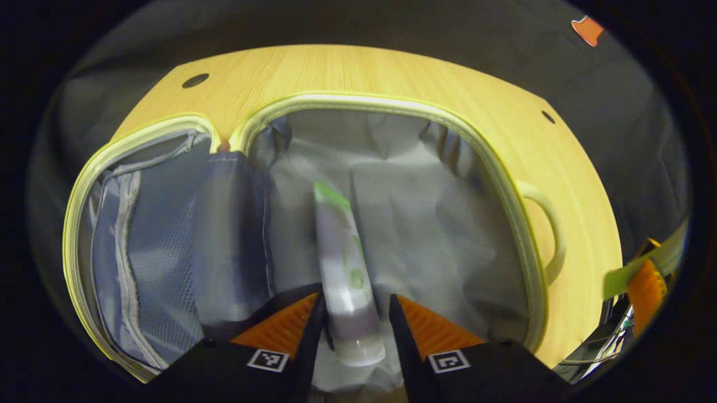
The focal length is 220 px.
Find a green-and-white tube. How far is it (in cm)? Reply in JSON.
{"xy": [345, 276], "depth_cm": 13.1}
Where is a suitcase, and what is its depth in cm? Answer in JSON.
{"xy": [511, 180], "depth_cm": 15.0}
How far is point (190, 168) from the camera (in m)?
0.136
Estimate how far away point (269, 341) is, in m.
0.074
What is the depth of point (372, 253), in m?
0.174
